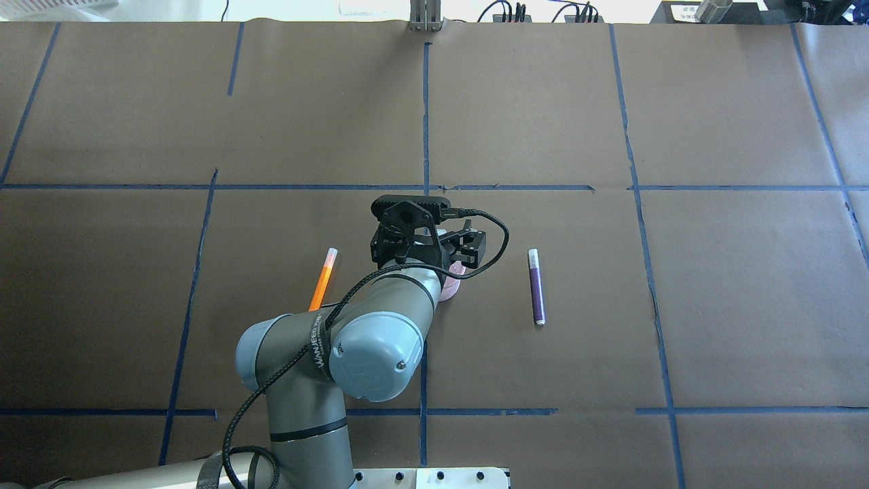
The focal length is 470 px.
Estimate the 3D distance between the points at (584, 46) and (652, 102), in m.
0.189
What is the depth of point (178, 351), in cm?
78.7
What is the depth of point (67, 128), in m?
0.933
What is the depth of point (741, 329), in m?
0.810
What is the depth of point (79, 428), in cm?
73.9
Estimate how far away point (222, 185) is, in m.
0.895
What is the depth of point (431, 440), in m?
0.739
